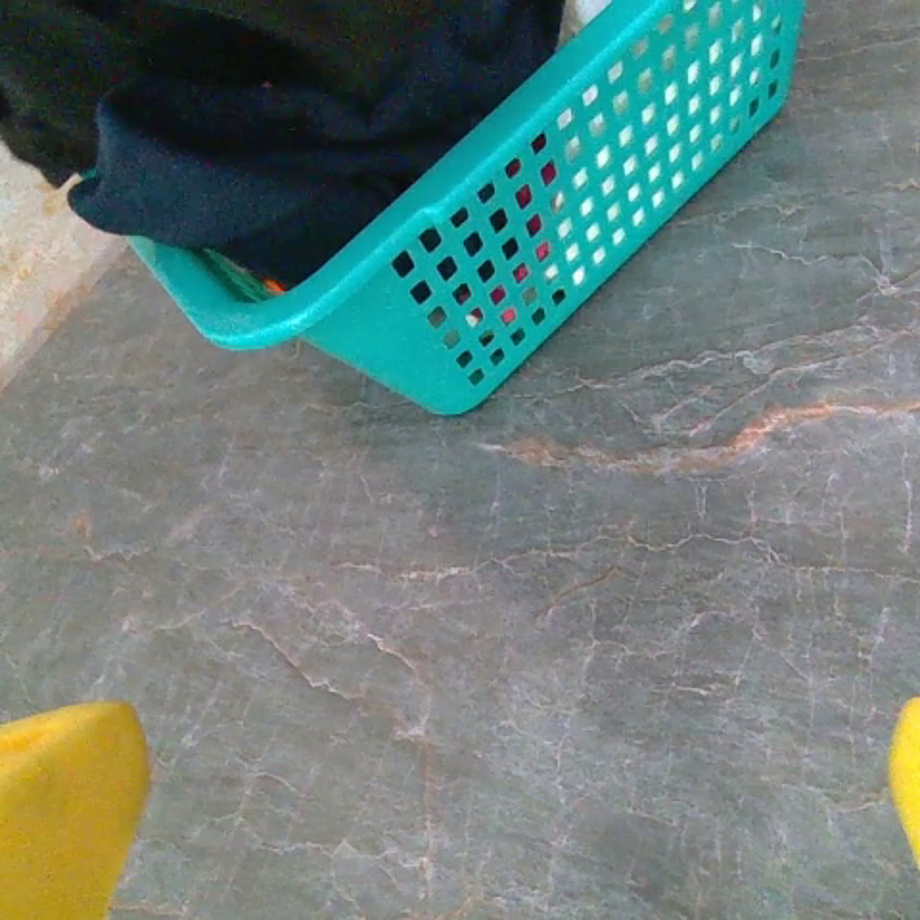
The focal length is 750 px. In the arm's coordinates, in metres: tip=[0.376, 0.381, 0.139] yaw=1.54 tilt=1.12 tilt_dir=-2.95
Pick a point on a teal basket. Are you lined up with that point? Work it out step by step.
Teal basket: pixel (508, 234)
Spot straight below the gripper: (719, 854)
Gap right in the picture ≈ -0.023 m
Gap up in the picture ≈ 0.162 m
Picture right, in the arm's axes = (cos(yaw), sin(yaw)) = (cos(1.54), sin(1.54)) = (0.031, 1.000)
Picture up, in the arm's axes = (-sin(yaw), cos(yaw)) = (-1.000, 0.031)
Move = gap right × picture right + gap up × picture up = -0.023 × (0.031, 1.000) + 0.162 × (-1.000, 0.031) = (-0.163, -0.018) m
Goal = tip + move = (0.376, 0.381) + (-0.163, -0.018) = (0.213, 0.363) m
Distance to move = √((-0.163)² + (-0.018)²) = 0.164 m
Lined up (within 0.02 m)? 0.164 ≥ 0.02, so no
